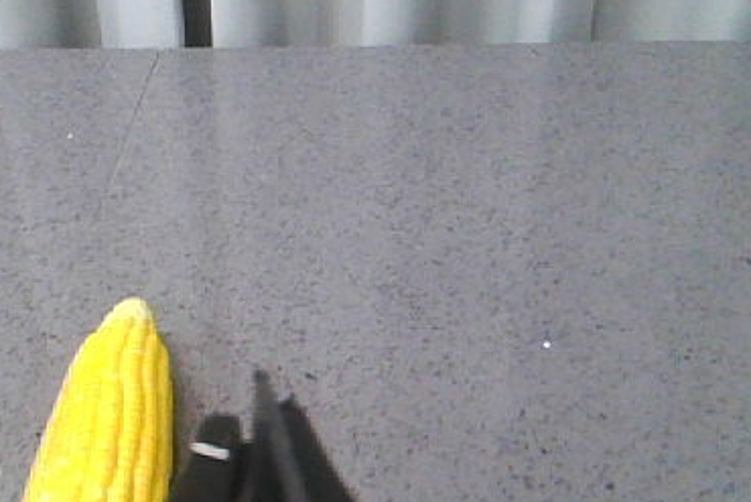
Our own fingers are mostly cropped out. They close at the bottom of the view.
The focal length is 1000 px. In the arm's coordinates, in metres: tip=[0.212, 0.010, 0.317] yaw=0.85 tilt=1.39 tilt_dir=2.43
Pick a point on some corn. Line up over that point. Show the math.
Corn: pixel (98, 476)
Where the gripper would land: below the picture
Gap right in the picture ≈ -0.064 m
Gap up in the picture ≈ 0.157 m
Picture right, in the arm's axes = (cos(yaw), sin(yaw)) = (cos(0.85), sin(0.85)) = (0.660, 0.751)
Picture up, in the arm's axes = (-sin(yaw), cos(yaw)) = (-0.751, 0.660)
Move = gap right * picture right + gap up * picture up = -0.064 * (0.660, 0.751) + 0.157 * (-0.751, 0.660) = (-0.160, 0.056) m
Goal = tip + move = (0.212, 0.010) + (-0.160, 0.056) = (0.052, 0.066) m
Length of the move = sqrt((-0.160)^2 + 0.056^2) = 0.170 m
Lined up before moving (within 0.02 m)? 0.170 >= 0.02, so no
